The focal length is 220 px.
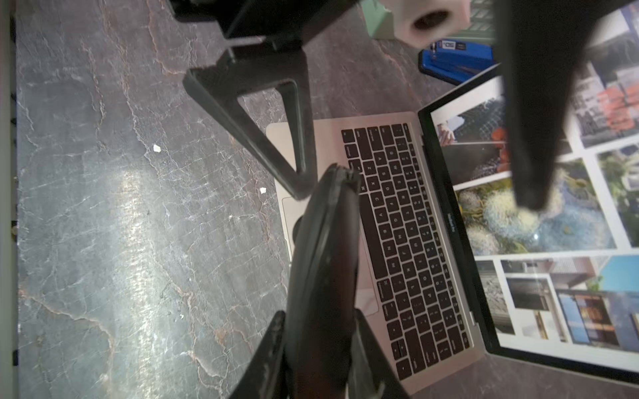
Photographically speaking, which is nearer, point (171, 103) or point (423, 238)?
point (171, 103)

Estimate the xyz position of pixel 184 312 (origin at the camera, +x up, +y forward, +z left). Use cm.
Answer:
(-10.4, 21.2, 12.5)

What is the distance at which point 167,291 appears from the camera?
21.2 centimetres

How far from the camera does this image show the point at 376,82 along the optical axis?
32.4cm

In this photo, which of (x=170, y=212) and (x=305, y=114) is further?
(x=170, y=212)

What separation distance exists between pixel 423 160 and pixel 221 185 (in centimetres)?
26.0

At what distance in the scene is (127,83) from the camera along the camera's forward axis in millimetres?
240

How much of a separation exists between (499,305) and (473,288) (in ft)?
0.093

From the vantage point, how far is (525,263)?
0.240 metres

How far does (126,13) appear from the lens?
0.836 ft

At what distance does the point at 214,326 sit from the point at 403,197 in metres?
0.250

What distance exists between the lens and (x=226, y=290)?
22.5cm

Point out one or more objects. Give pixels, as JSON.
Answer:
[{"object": "flat black oval mouse", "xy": [324, 258]}]

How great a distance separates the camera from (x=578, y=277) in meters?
0.212

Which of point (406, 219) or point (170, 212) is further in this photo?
point (406, 219)

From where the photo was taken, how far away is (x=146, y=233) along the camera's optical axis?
0.713 feet

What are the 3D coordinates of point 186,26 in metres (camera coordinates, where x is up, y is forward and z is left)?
(0.189, 0.270, 0.156)

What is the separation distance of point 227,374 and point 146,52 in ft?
1.080
